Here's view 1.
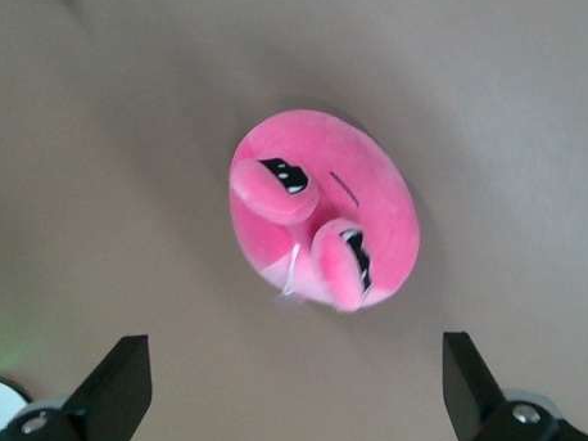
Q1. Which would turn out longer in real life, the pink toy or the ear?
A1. the pink toy

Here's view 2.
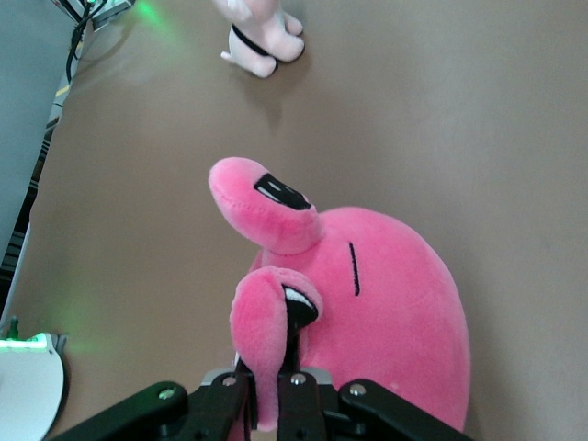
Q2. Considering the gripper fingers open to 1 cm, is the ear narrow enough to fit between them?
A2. no

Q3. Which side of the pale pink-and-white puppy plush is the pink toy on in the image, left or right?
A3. right

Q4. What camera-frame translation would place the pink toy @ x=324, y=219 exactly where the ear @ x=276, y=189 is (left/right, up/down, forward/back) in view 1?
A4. 3.1 cm left; 2.4 cm up; 3.9 cm back

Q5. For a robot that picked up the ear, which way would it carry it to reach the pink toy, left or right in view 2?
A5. right

